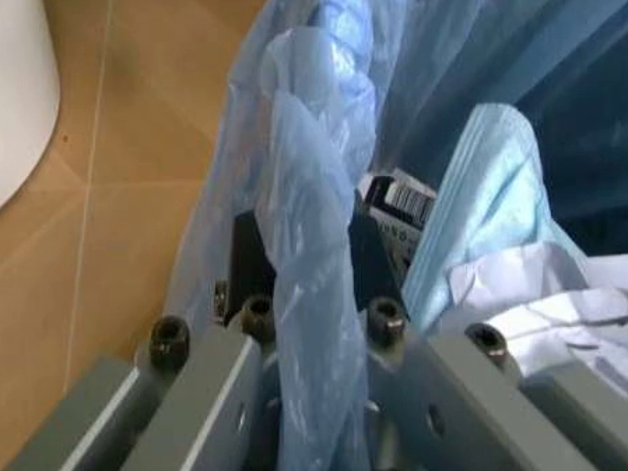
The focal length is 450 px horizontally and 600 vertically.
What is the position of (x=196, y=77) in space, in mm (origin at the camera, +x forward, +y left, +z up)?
(609, 165, 165)

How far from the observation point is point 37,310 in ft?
1.42

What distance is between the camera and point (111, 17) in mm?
631

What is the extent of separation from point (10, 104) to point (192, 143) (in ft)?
0.68

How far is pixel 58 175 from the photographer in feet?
1.65

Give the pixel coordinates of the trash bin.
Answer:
(514,31)

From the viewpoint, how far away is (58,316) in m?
0.44

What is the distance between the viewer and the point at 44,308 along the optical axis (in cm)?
43.6

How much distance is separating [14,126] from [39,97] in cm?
4.8

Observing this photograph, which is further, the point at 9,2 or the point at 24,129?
the point at 24,129

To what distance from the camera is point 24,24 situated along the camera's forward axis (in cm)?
42.2

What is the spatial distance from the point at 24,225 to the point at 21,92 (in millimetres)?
111

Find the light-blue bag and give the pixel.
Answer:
(304, 225)

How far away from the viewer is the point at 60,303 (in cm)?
44.2

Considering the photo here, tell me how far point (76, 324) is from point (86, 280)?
39 mm

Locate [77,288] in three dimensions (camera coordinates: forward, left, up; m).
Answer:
(0.452, 0.250, -0.043)

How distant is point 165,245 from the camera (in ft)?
1.62
